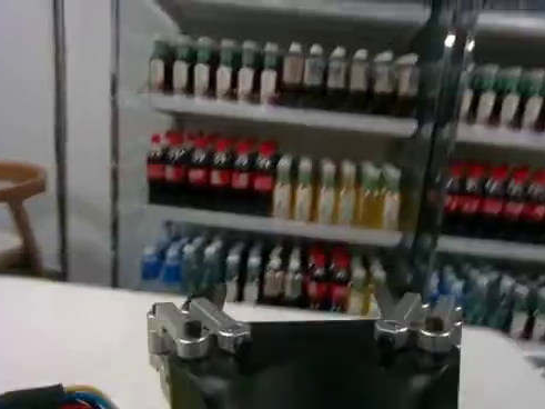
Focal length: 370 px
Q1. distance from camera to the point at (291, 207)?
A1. Somewhere near 122.8 centimetres.

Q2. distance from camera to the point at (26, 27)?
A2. Somewhere near 178.1 centimetres.

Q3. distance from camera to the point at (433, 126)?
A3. Somewhere near 102.2 centimetres.

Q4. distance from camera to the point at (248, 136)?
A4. Somewhere near 153.1 centimetres.

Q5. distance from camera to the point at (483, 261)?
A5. Somewhere near 135.4 centimetres.

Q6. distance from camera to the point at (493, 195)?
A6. Somewhere near 116.0 centimetres.

